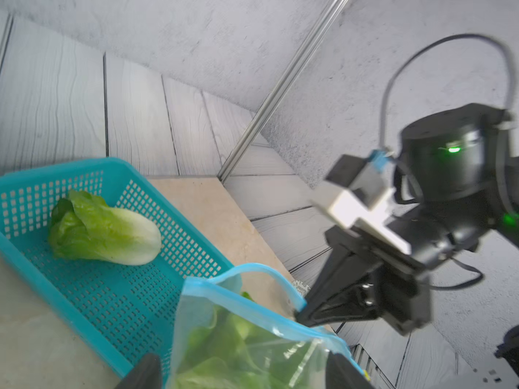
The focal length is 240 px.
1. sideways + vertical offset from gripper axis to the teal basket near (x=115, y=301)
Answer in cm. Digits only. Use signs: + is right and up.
[-19.6, -20.2]
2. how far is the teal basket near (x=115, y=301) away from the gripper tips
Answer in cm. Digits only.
36.6
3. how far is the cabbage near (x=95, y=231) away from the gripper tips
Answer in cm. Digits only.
33.2
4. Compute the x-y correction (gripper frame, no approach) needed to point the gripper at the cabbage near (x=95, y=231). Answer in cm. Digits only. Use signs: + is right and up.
[-20.4, -8.7]
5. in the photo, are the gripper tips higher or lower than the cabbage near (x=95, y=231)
lower
